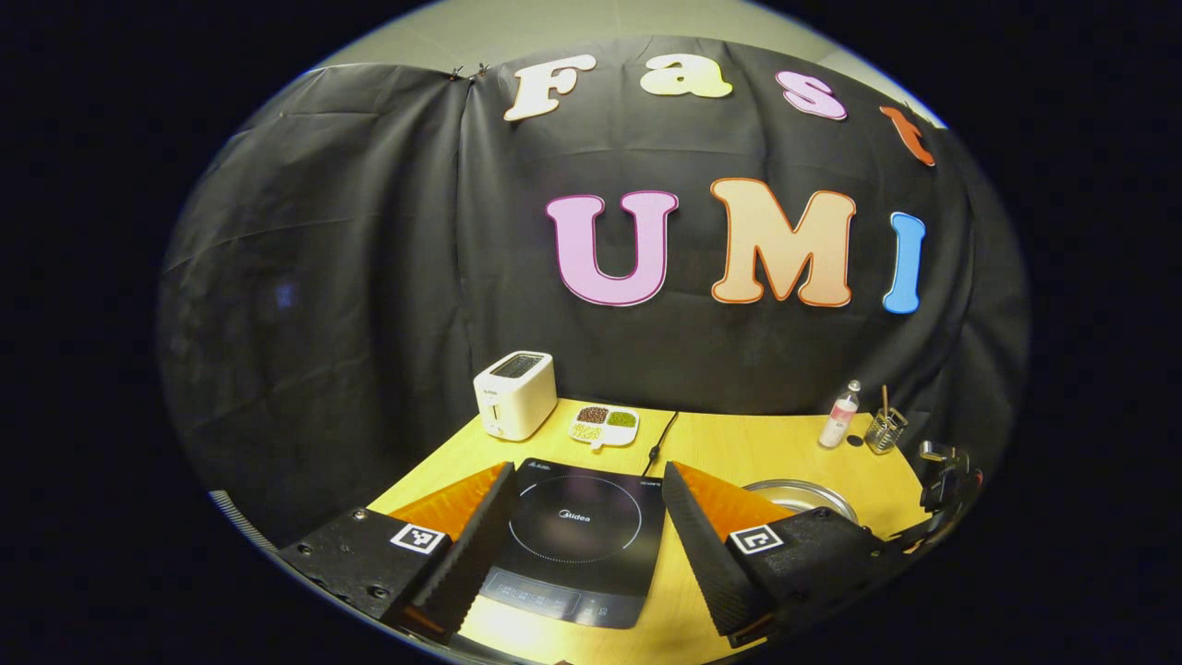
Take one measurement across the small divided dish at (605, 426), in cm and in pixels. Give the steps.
Real size ≈ 15.0 cm
Opposite edges: (570, 423), (636, 432)
Size in pixels = √((636 − 570)² + (432 − 423)²) = 67 px
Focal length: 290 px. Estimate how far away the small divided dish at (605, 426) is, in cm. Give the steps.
Distance from the camera = focal length × real size / size in pixels = 290 × 15.0 / 67 = 64.9 cm
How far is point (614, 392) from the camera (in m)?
0.723
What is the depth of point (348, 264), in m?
0.457
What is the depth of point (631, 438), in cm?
59.3
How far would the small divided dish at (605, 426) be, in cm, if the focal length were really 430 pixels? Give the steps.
Distance from the camera = focal length × real size / size in pixels = 430 × 15.0 / 67 = 96.3 cm
